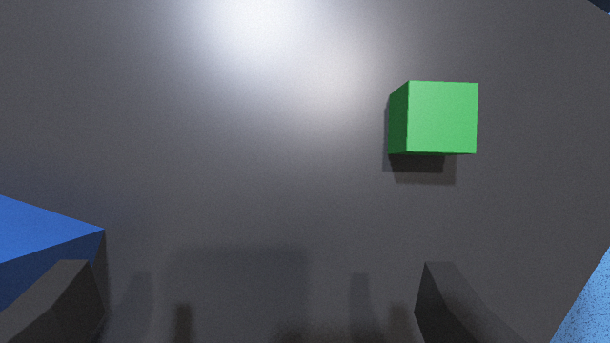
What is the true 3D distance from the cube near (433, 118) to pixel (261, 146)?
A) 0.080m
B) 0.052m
A
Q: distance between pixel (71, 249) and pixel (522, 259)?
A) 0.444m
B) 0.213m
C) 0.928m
B
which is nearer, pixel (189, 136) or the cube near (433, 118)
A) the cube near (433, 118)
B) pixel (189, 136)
A
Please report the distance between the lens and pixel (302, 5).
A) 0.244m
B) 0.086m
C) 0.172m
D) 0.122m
C
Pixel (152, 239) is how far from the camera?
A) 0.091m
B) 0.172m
B
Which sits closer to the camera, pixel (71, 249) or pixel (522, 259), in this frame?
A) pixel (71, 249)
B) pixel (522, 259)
A
